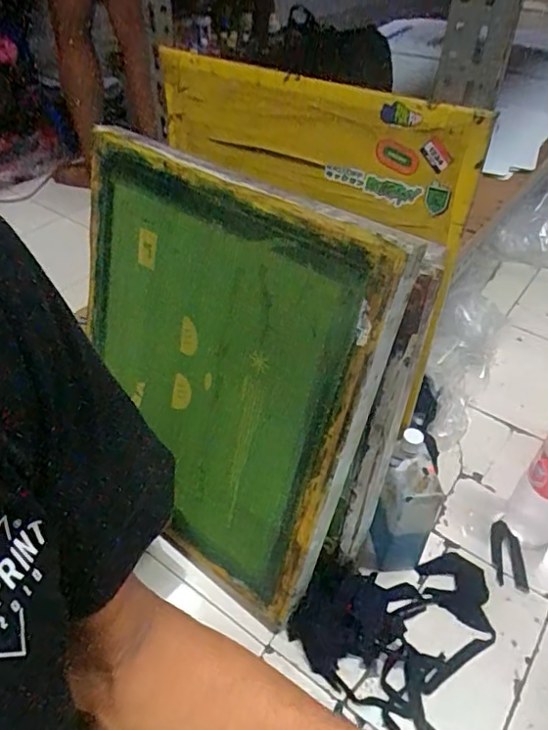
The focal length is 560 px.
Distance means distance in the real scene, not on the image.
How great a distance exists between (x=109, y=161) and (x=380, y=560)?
67.2cm

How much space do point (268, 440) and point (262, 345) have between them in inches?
4.71

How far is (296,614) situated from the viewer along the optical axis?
0.749m

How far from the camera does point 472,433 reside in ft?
3.392

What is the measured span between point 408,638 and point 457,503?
0.247 meters

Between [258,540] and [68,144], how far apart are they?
1351 millimetres

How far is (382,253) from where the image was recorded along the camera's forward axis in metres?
0.506

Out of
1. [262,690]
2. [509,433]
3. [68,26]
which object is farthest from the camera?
[68,26]

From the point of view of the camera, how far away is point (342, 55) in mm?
792

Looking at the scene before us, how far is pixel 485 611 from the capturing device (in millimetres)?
789

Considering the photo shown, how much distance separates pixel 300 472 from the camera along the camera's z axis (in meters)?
0.650

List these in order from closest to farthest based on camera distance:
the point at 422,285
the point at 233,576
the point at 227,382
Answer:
1. the point at 422,285
2. the point at 227,382
3. the point at 233,576

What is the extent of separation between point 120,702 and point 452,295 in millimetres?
1069

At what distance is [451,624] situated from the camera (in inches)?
30.57

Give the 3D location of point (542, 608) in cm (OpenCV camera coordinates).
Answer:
(38.6, 35.0, 80.0)

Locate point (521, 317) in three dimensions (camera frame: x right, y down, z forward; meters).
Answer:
(0.561, -0.108, 1.267)

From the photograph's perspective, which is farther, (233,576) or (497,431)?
(497,431)

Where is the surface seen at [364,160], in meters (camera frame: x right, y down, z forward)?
(0.107, -0.241, 0.659)

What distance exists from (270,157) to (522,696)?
768 millimetres

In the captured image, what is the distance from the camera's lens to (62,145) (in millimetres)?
1605

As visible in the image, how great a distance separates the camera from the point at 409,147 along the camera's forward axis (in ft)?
2.033

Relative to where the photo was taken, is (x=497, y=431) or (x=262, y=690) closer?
(x=262, y=690)

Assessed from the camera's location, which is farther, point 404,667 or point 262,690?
point 404,667
